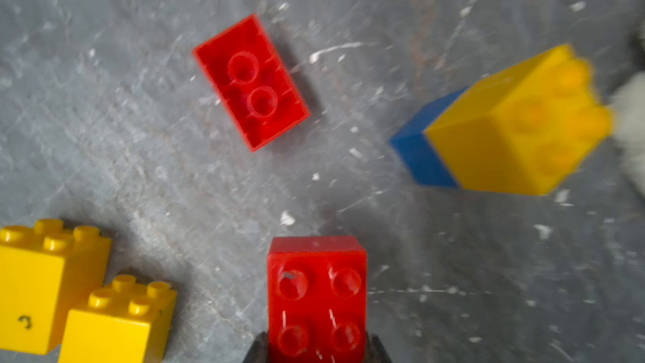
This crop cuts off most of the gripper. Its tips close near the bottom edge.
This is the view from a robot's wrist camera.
**Give the up/down error between the gripper's forward axis and the red lego brick at [238, 59], measured in the wrist camera view.
a) 8.4 cm down
b) 8.4 cm up**
b

**If you want to line up with the red lego brick at [238, 59], is it a left or a right move?
a) left
b) right**
a

**Would the red lego brick at [238, 59] remain out ahead of the end effector after it moves 3.5 cm forward?
a) Yes
b) No**
a

